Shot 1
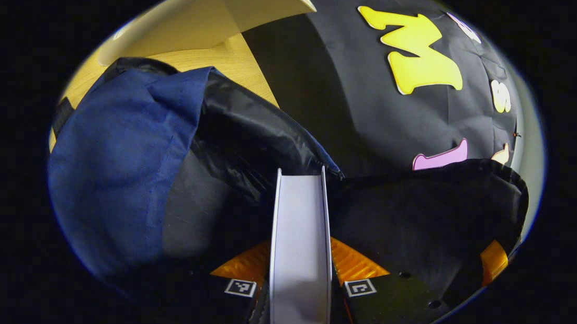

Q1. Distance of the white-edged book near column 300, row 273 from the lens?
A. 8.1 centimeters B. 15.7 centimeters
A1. A.

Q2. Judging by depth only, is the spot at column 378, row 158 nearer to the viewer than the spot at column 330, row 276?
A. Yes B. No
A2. B.

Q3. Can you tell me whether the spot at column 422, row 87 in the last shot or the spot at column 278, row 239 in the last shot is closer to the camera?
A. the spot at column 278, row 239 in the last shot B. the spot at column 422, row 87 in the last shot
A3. A.

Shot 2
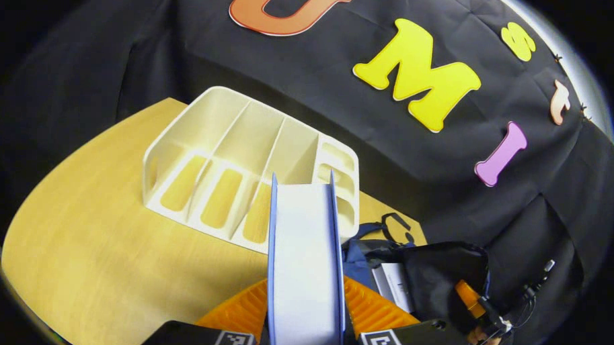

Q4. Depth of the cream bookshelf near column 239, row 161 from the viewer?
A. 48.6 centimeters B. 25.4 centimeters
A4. A.

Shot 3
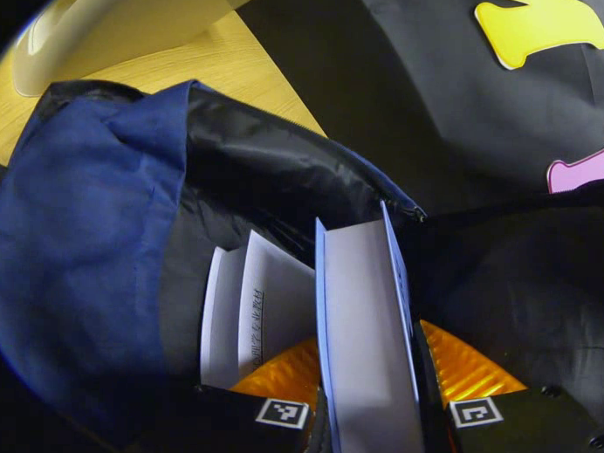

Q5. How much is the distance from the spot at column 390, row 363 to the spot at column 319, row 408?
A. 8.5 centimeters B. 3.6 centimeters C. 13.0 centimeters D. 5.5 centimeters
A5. B.

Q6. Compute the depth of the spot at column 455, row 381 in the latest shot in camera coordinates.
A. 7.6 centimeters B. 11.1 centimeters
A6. A.

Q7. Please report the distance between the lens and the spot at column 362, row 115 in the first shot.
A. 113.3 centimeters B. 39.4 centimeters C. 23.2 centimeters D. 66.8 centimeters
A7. B.

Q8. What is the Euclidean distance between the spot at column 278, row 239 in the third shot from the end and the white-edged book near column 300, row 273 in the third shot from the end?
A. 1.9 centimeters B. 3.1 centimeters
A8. B.

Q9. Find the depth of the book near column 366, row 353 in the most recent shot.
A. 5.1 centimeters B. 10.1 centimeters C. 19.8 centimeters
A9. B.

